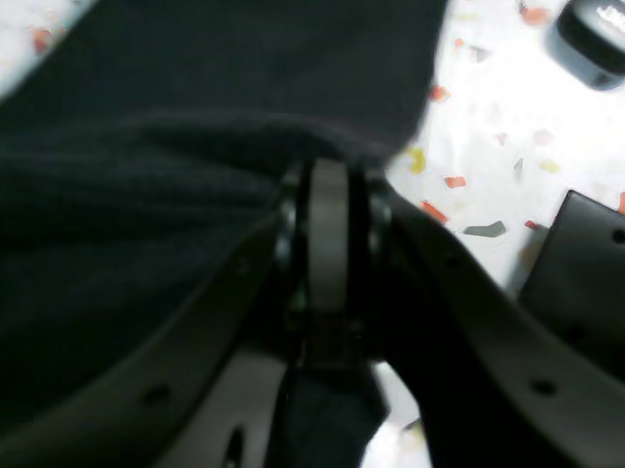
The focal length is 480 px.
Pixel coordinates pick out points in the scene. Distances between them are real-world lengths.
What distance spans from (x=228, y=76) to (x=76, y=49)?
77 mm

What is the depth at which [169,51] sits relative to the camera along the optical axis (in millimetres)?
220

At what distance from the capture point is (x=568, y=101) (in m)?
0.20

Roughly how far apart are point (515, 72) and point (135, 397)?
0.21 metres

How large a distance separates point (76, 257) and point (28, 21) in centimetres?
15.2

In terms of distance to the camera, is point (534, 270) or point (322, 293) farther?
point (534, 270)

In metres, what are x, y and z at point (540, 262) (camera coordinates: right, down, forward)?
(0.086, 0.010, 0.176)

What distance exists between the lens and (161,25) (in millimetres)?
223

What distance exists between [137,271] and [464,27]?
17.6 cm

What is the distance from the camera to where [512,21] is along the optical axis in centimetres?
20.9

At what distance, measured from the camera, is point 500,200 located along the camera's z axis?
0.20 metres

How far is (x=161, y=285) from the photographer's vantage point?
18.8cm

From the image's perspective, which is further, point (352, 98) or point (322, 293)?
point (352, 98)

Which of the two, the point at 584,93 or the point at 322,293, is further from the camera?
the point at 584,93

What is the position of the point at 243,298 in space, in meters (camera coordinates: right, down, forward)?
(-0.011, 0.010, 0.077)

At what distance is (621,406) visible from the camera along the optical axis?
52 millimetres

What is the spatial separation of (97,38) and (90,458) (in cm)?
22.7

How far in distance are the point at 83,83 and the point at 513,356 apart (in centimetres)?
22.5

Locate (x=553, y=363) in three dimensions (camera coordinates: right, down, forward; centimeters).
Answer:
(3.0, 1.6, 5.9)

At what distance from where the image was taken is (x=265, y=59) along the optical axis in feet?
0.70

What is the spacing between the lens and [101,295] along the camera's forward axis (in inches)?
7.60
